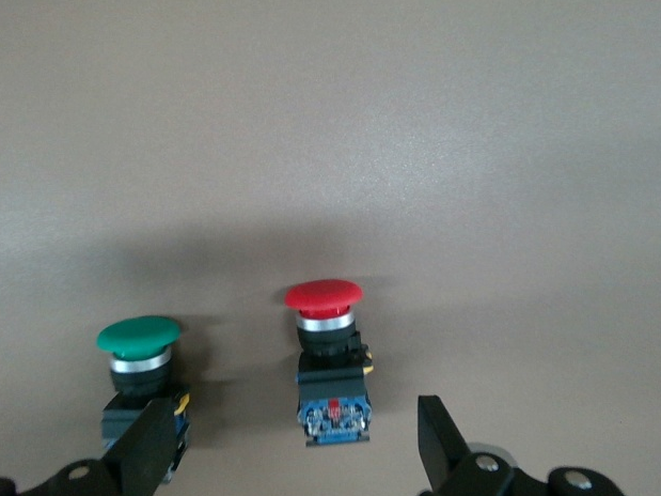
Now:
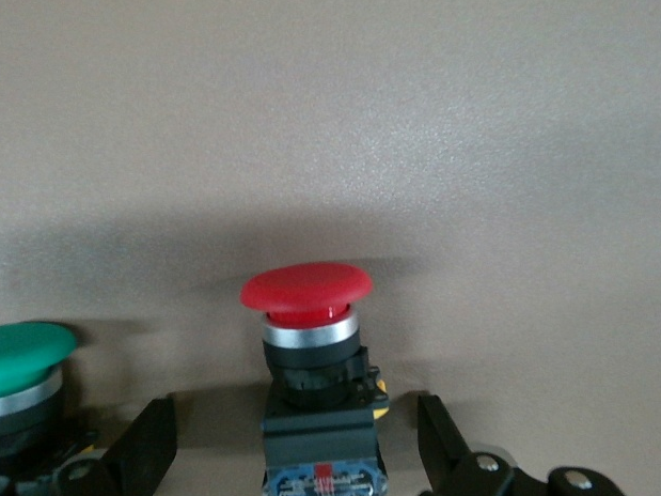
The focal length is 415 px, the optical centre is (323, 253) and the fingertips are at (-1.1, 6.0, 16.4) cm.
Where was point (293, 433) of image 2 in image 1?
[315, 381]
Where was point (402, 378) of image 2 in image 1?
[383, 354]
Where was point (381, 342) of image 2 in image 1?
[369, 329]
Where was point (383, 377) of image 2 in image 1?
[370, 351]
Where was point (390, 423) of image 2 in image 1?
[375, 381]
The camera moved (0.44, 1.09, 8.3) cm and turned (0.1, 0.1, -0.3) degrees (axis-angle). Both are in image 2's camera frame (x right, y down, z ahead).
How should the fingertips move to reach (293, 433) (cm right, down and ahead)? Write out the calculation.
Match in image 1: (315, 381)
Lens distortion: small
Without the rotation = (315, 381) rotated by (-0.1, -0.1, 0.3) degrees = (314, 382)
Disparity in y = 382 - 433 = -51 px
Pixels from centre = 382 - 253 = 129 px
Depth = (focal length * move down - pixels from centre * move ahead) / disparity = (415 * 1.09 - 129 * 8.3) / (-51) = (452.35 - 1070.7) / (-51) = -618.35 / (-51) = 12.1 cm
Right of the camera = (x - centre x) * depth / focal length = (293 - 323) * 12.1 / 415 = -0.9 cm
Down from the camera = (y - centre y) * depth / focal length = (433 - 253) * 12.1 / 415 = 5.2 cm
Offset = (right, down, depth) - fingertips = (-0.9, 5.2, 12.1) - (-1.1, 6.0, 16.4) = (0.2, -0.8, -4.3) cm
Would closing now pinch that exact spot? maybe
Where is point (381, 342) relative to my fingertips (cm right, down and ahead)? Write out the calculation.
Match in image 1: (369, 329)
Lens distortion: small
Without the rotation = (369, 329) rotated by (-0.1, -0.1, 0.3) degrees = (368, 330)
Disparity in x = 368 - 381 = -13 px
Pixels from centre = 368 - 323 = 45 px
Depth = (focal length * move right - pixels from centre * move ahead) / disparity = (415 * 0.44 - 45 * 8.3) / (-13) = (182.6 - 373.5) / (-13) = -190.9 / (-13) = 14.7 cm
Right of the camera = (x - centre x) * depth / focal length = (381 - 323) * 14.7 / 415 = 2.1 cm
Down from the camera = (y - centre y) * depth / focal length = (342 - 253) * 14.7 / 415 = 3.2 cm
Offset = (right, down, depth) - fingertips = (2.1, 3.2, 14.7) - (-1.1, 6.0, 16.4) = (3.2, -2.8, -1.7) cm
Would closing now pinch that exact spot? no
